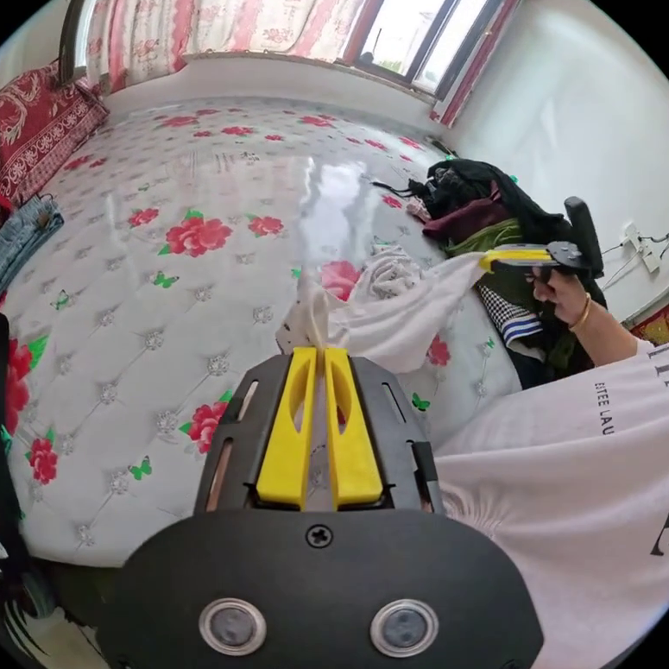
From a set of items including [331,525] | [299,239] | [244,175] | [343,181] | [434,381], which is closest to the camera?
[331,525]

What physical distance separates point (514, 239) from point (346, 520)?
83.4cm

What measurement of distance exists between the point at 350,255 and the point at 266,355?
33.3 cm

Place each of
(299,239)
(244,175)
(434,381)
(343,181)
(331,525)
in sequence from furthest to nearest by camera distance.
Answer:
(343,181) > (244,175) > (299,239) > (434,381) > (331,525)

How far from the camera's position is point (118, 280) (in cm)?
37.6

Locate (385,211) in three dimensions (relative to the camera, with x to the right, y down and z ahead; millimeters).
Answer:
(174, -418, 757)

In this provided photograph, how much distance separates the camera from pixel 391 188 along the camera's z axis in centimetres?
86.0

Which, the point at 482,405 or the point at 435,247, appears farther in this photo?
the point at 435,247

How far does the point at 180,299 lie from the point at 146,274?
115 millimetres

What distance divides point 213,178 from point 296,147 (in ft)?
1.515

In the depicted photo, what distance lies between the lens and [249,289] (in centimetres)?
45.3

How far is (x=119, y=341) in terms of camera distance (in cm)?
32.6

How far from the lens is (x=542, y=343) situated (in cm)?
60.6

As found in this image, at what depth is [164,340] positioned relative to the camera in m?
0.356

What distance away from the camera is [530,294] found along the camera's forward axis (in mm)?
605

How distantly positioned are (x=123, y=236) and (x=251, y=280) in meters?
0.371

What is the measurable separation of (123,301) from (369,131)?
5.890ft

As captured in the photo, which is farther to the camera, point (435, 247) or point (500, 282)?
point (435, 247)

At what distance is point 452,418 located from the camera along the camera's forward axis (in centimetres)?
43.9

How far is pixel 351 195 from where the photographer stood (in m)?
0.749

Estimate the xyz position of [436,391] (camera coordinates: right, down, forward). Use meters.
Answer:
(0.206, 0.112, 0.456)

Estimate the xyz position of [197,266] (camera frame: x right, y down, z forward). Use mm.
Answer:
(-283, -145, 447)

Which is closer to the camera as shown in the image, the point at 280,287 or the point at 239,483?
the point at 239,483
